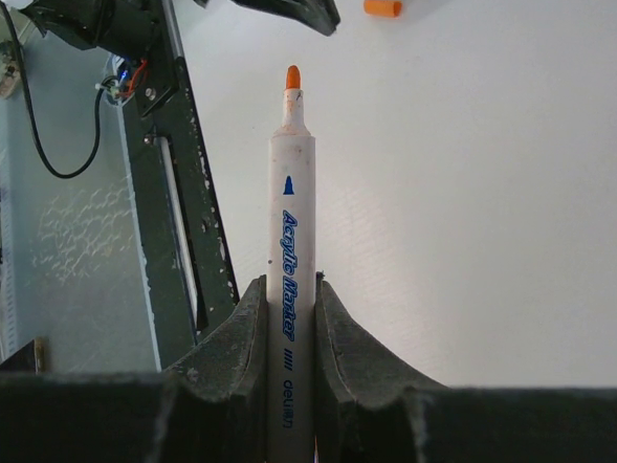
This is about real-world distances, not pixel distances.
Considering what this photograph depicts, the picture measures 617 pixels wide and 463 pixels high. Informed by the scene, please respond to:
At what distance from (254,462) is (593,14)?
12.68 inches

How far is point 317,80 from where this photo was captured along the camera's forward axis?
0.400m

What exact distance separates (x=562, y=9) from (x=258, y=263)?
0.293 meters

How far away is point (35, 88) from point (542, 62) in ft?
2.639

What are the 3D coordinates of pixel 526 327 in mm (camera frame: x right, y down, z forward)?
(132, 58, 274)

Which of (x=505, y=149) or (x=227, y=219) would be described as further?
(x=227, y=219)

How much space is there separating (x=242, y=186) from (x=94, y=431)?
16.24 inches

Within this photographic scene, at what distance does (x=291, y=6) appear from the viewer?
0.320 m

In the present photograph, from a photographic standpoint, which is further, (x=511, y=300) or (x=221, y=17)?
(x=221, y=17)

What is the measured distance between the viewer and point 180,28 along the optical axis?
54.0 centimetres

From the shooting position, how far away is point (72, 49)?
0.703 meters

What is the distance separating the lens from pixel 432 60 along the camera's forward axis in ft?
1.106

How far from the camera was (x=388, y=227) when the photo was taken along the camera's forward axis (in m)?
0.339

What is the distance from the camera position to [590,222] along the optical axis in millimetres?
263

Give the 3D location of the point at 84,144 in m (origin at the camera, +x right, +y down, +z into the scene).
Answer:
(-0.320, -0.125, 0.636)

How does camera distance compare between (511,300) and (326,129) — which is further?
(326,129)

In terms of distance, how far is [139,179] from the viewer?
53.6 cm

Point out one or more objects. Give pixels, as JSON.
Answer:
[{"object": "orange-tipped acrylic marker", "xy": [292, 217]}]
